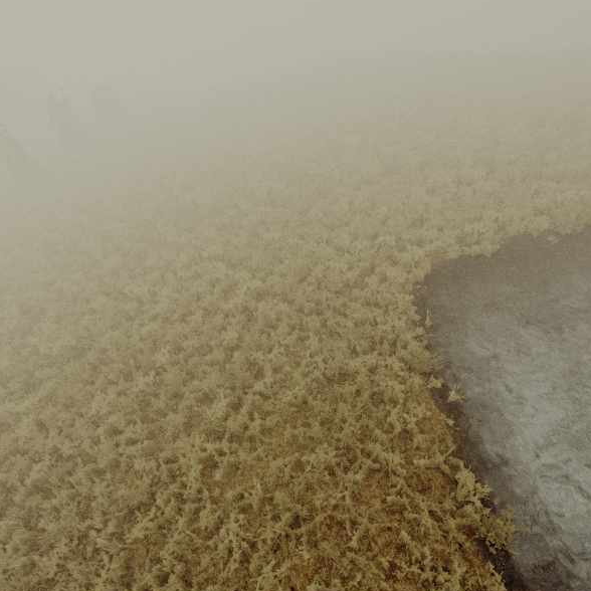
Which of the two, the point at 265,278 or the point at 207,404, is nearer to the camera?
the point at 207,404

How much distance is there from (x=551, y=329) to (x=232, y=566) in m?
7.72

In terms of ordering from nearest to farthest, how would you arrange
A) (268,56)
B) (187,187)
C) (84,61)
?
(187,187), (268,56), (84,61)

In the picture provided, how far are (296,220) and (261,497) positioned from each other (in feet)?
28.5

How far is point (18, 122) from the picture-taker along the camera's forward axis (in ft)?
96.3

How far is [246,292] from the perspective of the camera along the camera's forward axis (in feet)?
29.0

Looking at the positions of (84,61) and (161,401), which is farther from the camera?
(84,61)

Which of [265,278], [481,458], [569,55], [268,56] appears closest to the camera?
[481,458]

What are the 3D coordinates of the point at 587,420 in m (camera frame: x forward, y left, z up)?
(5.79, -5.16, -2.22)

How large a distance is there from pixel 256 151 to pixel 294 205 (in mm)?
5897

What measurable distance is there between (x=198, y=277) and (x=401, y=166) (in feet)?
31.1

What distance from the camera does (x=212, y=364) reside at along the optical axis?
25.4 ft

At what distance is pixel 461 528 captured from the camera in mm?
4783

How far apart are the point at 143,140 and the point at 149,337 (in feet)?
62.9

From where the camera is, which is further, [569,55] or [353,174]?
[569,55]

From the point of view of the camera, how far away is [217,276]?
30.9 ft

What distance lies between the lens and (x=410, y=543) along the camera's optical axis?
15.1ft

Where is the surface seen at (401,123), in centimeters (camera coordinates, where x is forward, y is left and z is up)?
(1713, -554, 903)

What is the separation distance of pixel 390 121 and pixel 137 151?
50.5 feet

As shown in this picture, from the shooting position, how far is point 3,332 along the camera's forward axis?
9.11 meters

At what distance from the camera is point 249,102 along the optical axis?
86.6 ft
